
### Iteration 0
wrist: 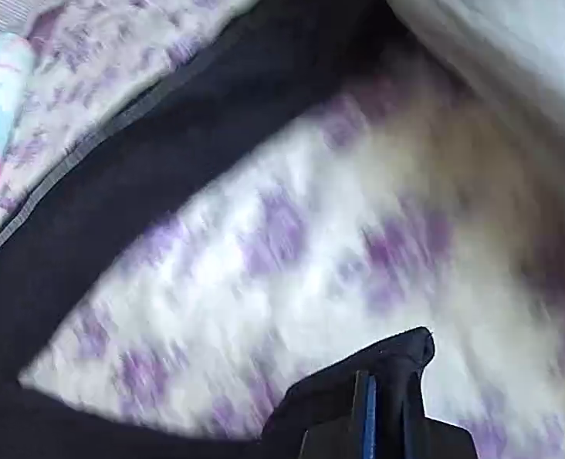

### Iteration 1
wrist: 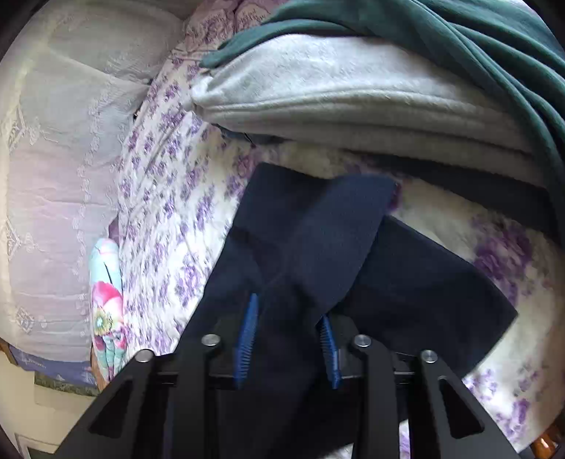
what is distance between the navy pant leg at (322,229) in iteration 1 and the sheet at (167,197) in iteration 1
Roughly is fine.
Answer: 383 mm
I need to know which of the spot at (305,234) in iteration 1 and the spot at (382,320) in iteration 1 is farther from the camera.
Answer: The spot at (305,234) in iteration 1
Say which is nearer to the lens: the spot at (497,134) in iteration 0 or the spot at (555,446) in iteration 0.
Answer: The spot at (555,446) in iteration 0
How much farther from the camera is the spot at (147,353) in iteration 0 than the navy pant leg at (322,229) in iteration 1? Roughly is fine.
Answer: 108 mm
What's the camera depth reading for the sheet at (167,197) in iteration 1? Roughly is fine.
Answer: 410 mm
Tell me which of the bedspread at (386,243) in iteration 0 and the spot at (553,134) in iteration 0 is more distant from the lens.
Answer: The bedspread at (386,243) in iteration 0
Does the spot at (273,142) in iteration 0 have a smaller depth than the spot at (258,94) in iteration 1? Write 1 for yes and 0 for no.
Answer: 0
